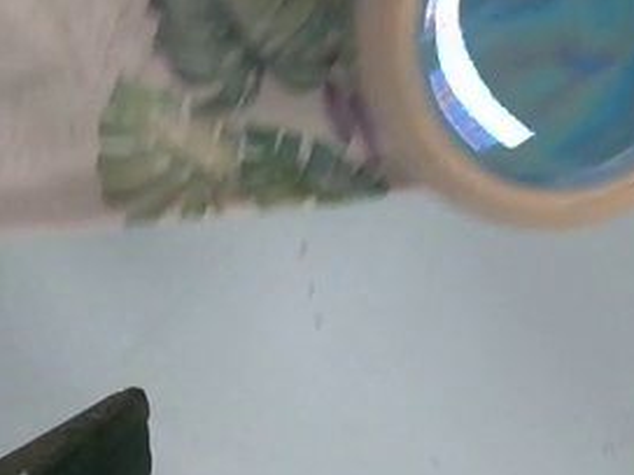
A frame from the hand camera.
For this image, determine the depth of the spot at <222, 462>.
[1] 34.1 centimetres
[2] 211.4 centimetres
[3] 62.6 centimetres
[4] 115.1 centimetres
1
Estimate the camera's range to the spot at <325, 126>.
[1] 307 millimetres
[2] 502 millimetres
1
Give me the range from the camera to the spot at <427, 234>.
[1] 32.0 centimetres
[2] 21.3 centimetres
1
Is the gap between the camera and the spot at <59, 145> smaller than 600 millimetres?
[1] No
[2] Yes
2
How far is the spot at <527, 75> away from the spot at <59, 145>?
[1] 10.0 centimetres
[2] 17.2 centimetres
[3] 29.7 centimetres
2
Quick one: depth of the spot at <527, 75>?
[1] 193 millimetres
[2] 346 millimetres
1
